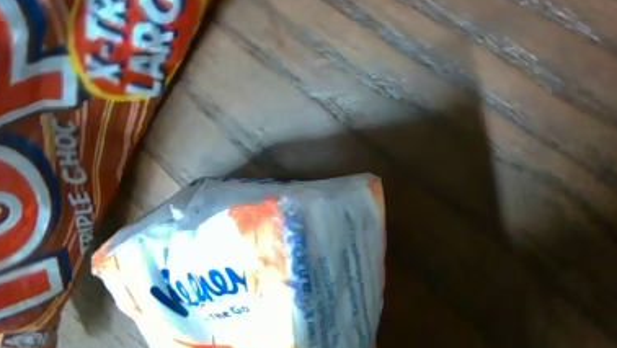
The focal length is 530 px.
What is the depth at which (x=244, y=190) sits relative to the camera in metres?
0.086

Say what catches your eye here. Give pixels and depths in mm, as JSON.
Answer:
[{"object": "candy bar", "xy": [26, 129], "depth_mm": 92}, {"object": "small orange packet", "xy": [255, 301], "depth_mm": 75}]

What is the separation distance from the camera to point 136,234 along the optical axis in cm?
9.2

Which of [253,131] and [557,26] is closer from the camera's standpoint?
[557,26]

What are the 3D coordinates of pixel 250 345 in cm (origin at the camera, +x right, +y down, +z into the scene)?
(-0.9, 2.7, 8.1)

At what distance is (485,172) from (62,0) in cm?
6.9

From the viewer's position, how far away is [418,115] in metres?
0.085

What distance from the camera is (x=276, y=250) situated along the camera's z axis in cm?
7.2

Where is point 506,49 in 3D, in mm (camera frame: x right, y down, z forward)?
(28, -17, 77)

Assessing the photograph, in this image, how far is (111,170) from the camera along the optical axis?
0.113 meters

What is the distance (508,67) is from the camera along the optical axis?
7.7 cm

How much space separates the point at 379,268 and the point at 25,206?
0.069 meters

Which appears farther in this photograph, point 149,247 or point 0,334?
point 0,334

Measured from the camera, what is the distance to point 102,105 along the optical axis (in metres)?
0.099

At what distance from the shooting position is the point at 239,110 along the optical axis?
0.332 feet

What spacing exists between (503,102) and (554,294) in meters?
0.030

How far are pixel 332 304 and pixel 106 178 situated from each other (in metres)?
0.064
